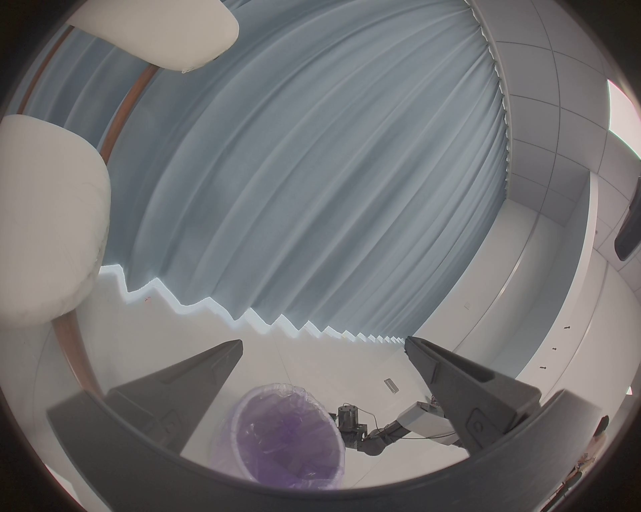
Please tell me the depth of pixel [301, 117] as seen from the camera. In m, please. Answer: ~0.409m.
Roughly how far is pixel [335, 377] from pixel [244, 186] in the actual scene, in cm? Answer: ~91.7cm.
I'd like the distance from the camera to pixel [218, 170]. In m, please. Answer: ~0.423m.
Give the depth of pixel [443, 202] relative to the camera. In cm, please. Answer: ~93.9cm.
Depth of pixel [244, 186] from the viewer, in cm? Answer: ~44.7cm.
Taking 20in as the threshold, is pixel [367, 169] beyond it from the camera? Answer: Yes.
